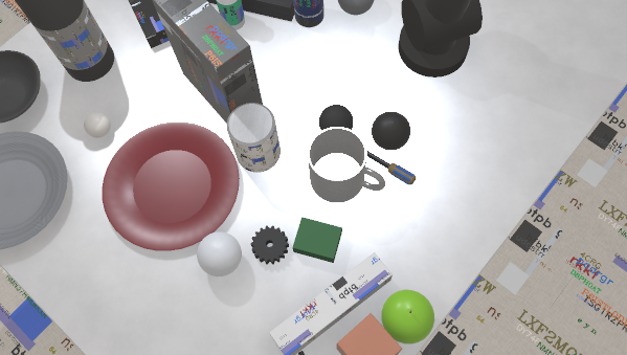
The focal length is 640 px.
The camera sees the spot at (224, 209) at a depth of 100.7 centimetres.
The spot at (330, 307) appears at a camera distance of 92.0 centimetres.
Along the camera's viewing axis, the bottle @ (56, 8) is 93.4 centimetres out.
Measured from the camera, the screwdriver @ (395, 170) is 101.8 centimetres away.
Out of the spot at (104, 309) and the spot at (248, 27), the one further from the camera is the spot at (248, 27).
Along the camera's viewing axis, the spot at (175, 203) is 102.3 centimetres out.
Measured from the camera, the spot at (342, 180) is 93.1 centimetres away.
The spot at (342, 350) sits 87.5 centimetres from the camera.
